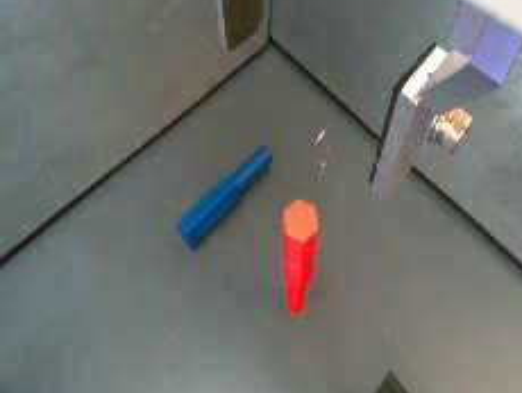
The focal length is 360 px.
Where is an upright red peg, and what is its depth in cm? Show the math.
Pixel: (300, 257)
Opposite edges: (282, 255), (316, 255)
Size in pixels = 316 - 282 = 34 px
True size ~ 2.2 cm
Depth = focal length * true size / size in pixels = 360 * 2.2 / 34 = 23.3 cm
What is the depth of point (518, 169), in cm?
30.5
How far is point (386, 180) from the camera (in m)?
0.130
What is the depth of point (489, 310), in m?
0.291
